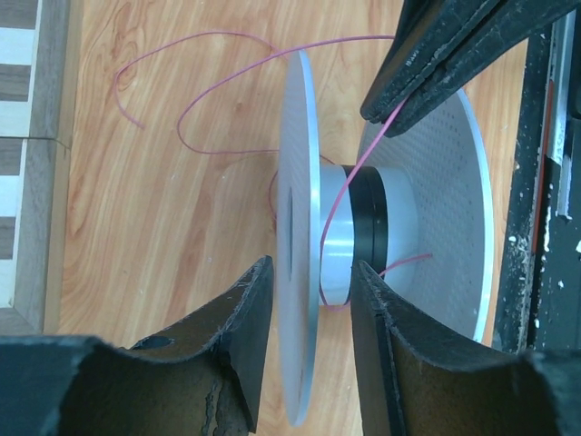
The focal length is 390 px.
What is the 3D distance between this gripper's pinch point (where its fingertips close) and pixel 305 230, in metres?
0.020

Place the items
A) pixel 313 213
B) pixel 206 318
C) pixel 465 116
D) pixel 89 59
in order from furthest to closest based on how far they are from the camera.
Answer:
pixel 89 59, pixel 465 116, pixel 313 213, pixel 206 318

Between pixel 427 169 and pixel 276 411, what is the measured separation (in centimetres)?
22.4

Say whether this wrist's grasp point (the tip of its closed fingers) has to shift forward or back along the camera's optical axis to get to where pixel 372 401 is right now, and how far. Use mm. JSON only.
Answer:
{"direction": "back", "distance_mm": 65}

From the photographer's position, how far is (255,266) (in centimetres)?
13.2

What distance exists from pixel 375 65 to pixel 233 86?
0.434 feet

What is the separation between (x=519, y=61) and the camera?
379 mm

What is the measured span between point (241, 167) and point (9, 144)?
16.7 cm

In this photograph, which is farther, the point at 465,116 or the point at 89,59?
the point at 89,59

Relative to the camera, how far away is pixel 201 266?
1.040 ft

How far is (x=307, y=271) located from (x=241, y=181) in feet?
0.694

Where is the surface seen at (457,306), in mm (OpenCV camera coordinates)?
(64, 34, 146)

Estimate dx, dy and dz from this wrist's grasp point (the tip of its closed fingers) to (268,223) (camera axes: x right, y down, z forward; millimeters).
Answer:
(-26, -14, 179)

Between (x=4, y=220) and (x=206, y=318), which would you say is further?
(x=4, y=220)

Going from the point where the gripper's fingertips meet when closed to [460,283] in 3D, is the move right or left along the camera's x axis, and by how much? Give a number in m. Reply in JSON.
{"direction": "right", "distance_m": 0.058}

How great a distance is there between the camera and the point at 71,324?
0.301 metres

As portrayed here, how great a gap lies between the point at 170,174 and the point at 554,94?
1.242ft

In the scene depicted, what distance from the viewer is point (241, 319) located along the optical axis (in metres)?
0.088

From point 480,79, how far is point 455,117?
258 mm

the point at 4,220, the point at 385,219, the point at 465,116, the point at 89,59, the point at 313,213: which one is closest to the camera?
the point at 313,213

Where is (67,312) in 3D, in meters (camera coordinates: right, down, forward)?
(-0.167, 0.071, 0.302)

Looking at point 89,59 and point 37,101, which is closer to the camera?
point 37,101

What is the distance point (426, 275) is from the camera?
0.582 ft

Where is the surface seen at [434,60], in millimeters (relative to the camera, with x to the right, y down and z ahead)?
(40, -43, 105)

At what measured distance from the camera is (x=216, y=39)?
1.156ft

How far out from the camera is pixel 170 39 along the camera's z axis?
348 millimetres

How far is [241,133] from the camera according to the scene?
0.339 m
